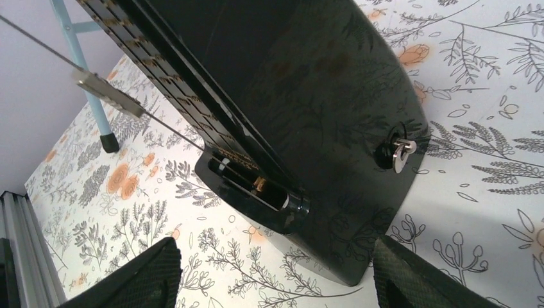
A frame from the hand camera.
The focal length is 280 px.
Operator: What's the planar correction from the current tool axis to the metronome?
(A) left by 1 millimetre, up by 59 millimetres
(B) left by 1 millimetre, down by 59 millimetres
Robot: (A)
